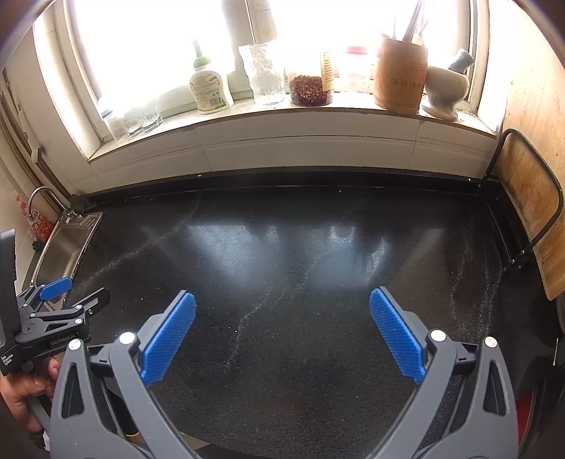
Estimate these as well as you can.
From the look of it, the soap bottle at (x=210, y=88) is 34 centimeters from the camera.
Between the wooden utensil holder at (x=401, y=76) and the spot at (x=261, y=392), the distance is 53 centimeters.
For the spot at (x=161, y=240) versus the wooden utensil holder at (x=401, y=76), the deeper object is the spot at (x=161, y=240).
